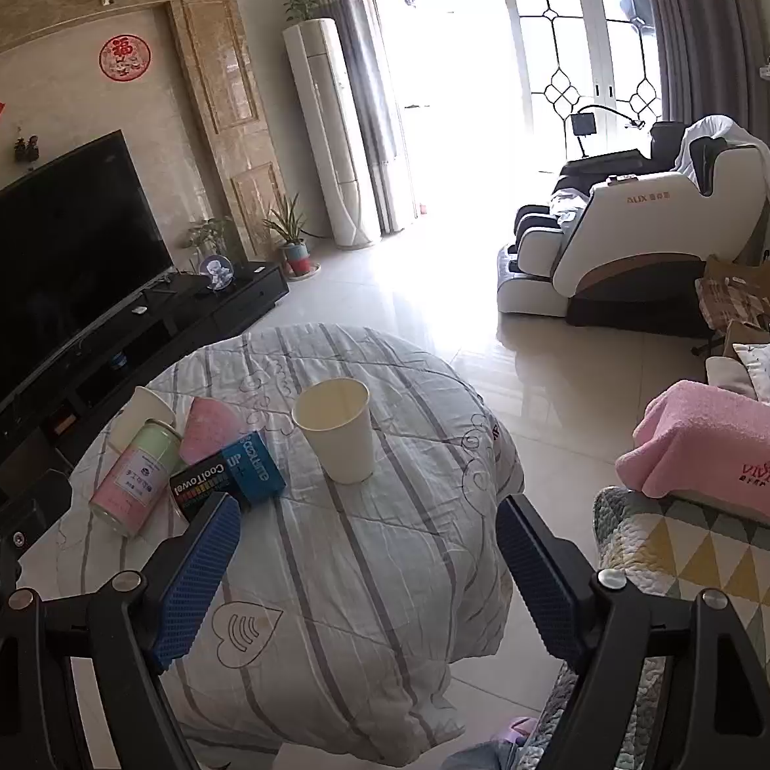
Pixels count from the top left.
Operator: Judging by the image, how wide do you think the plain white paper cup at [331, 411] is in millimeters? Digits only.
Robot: 61
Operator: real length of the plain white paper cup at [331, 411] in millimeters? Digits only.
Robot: 101
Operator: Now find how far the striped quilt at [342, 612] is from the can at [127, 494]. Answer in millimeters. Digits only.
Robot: 257
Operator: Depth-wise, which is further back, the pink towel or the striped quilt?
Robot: pink towel
